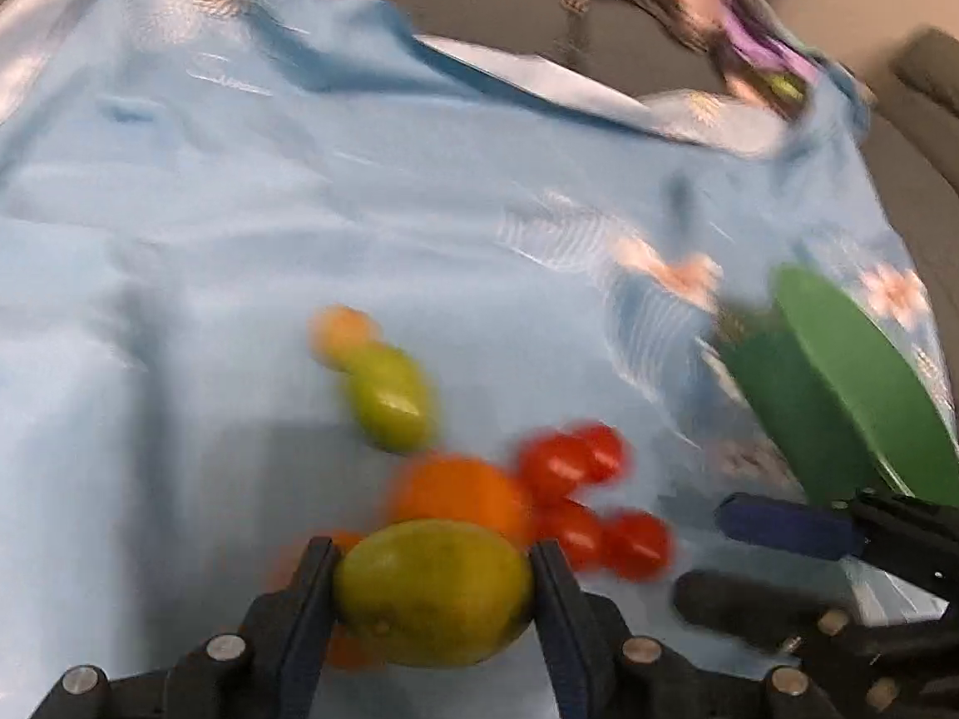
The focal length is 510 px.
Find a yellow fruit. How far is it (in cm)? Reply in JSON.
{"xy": [427, 594], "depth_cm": 10.0}
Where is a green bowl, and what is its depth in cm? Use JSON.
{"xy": [852, 418], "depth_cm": 17.5}
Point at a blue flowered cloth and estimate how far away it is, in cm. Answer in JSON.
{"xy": [57, 429], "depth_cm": 14.1}
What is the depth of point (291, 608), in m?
0.091
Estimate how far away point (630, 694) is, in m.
0.072
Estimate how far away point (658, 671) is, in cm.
7.2
